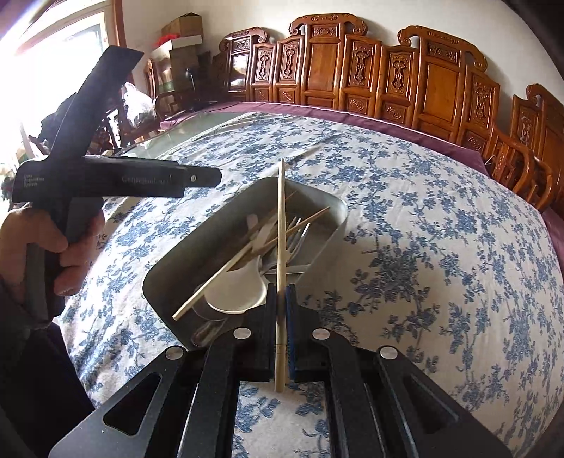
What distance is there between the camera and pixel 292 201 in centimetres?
27.7

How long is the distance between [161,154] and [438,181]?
69.0 centimetres

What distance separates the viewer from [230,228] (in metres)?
0.255

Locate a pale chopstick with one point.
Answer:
(280, 247)

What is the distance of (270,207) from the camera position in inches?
11.55

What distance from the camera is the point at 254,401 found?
0.473 feet

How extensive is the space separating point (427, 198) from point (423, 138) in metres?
0.737

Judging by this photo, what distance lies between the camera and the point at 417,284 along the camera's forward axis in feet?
0.679

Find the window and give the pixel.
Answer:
(53, 46)

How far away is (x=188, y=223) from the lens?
11.98 inches

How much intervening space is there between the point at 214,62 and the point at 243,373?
6.962 ft

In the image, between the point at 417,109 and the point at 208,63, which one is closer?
the point at 417,109

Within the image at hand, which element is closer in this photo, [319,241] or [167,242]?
[319,241]

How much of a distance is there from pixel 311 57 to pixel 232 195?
4.152ft

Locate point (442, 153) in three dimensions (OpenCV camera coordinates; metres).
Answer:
(0.675, -0.351, 0.670)

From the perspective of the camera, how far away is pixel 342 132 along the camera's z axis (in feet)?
1.687

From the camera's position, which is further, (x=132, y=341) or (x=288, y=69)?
(x=288, y=69)

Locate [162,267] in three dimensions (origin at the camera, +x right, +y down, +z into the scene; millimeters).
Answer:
(-116, 30, 190)

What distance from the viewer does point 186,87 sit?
1.352 m
